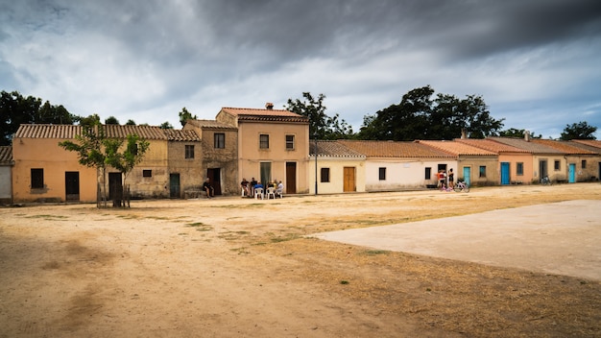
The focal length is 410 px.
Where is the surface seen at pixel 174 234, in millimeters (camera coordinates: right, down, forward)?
(-3465, 1805, 11172)

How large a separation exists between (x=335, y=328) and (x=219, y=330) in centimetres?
124

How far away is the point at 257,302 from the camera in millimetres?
5246

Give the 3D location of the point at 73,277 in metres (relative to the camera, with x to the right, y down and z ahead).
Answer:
(-3.68, 1.76, 6.59)

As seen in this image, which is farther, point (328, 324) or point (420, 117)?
point (420, 117)

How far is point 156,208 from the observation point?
65.2ft

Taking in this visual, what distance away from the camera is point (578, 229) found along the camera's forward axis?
10047 mm

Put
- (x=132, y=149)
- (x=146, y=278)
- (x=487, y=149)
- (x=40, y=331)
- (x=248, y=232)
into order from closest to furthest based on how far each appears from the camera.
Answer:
(x=40, y=331), (x=146, y=278), (x=248, y=232), (x=132, y=149), (x=487, y=149)

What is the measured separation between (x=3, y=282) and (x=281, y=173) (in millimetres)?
24281

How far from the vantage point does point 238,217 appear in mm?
15445

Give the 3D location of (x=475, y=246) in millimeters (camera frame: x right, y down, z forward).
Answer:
(3618, 1596, 8406)

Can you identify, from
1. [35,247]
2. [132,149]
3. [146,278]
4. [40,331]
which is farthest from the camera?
[132,149]

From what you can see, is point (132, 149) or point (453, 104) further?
point (453, 104)

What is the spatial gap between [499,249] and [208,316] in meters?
6.03

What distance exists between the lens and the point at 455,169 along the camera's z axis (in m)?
36.6

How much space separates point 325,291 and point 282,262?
193 cm

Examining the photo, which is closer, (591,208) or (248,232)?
(248,232)

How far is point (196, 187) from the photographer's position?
27734mm

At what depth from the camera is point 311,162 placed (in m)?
31.2

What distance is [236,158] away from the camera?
1141 inches

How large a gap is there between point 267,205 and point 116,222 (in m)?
8.09

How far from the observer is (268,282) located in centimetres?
620

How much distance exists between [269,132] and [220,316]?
25675 mm
